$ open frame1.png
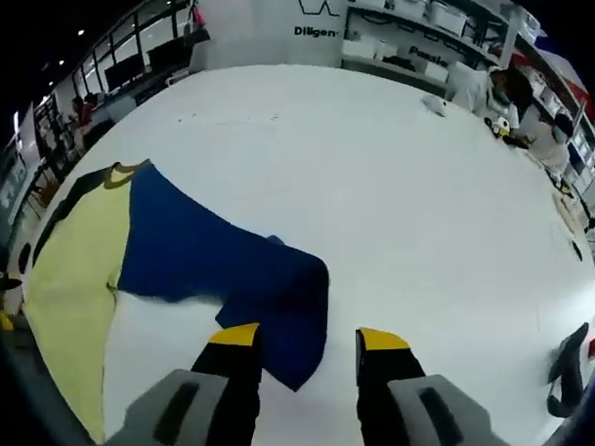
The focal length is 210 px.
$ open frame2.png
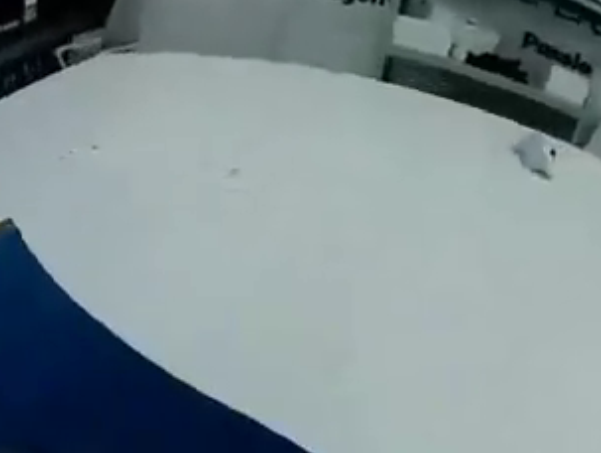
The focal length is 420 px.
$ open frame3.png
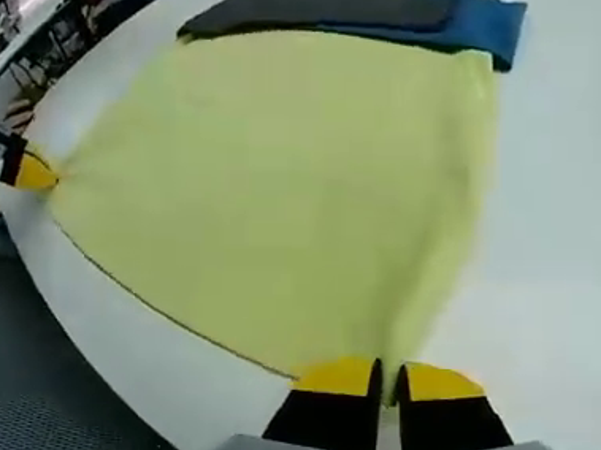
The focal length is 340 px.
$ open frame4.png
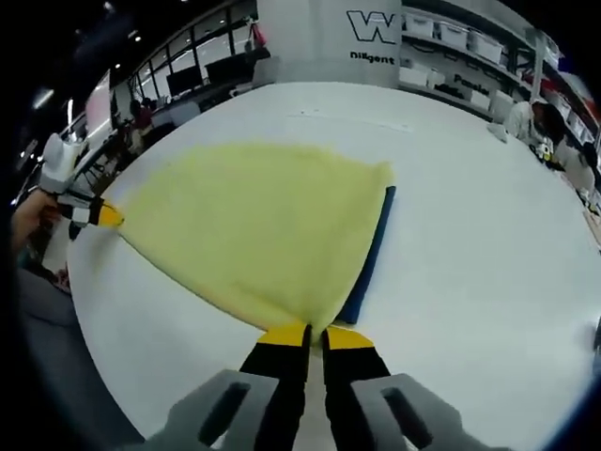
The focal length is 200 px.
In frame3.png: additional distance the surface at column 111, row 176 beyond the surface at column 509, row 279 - 4.2 in
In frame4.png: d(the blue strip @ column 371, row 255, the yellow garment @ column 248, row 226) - 4.2 in
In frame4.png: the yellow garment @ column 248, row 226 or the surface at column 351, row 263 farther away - the yellow garment @ column 248, row 226
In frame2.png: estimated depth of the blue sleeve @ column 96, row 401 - 7.9 in
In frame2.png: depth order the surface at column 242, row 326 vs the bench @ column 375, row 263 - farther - the bench @ column 375, row 263
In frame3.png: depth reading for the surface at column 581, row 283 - 4.3 in
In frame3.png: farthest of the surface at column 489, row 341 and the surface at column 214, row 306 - the surface at column 214, row 306
